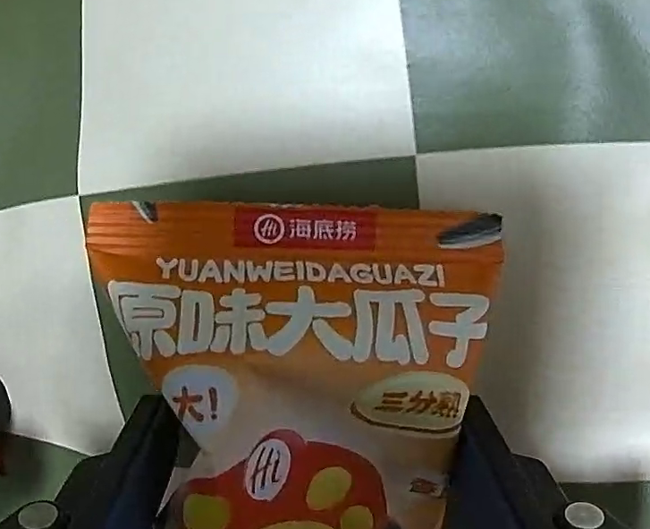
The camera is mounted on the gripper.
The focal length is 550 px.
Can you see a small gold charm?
Nope.

How far is the spot at x=612, y=343 away from the spot at x=475, y=153, in centimeters?
~5.3 centimetres.

distance from camera to the spot at x=637, y=195, in centimeters?
~10.8 centimetres.

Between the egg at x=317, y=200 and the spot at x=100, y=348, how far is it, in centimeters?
I don't see any egg in this image.

Tell me how far into the scene the orange sunflower-seed bag at x=295, y=374 sits, measured from the camera. (in centimeters)
~9.9 centimetres.

